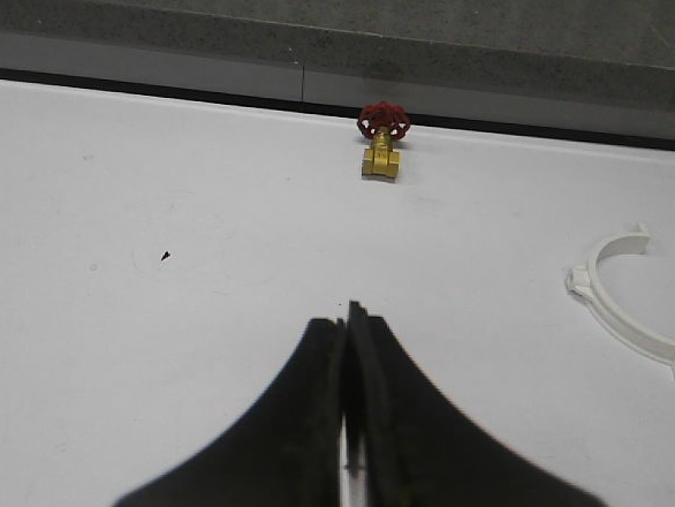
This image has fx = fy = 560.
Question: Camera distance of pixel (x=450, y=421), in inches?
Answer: 3.2 inches

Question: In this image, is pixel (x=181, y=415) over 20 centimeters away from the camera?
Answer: yes

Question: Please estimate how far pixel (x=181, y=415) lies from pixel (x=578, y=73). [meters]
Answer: 0.470 meters

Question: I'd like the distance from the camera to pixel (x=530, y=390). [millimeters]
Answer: 383 millimeters

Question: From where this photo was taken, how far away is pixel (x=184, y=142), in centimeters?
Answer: 54.6 centimeters

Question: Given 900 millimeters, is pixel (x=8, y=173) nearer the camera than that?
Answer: yes

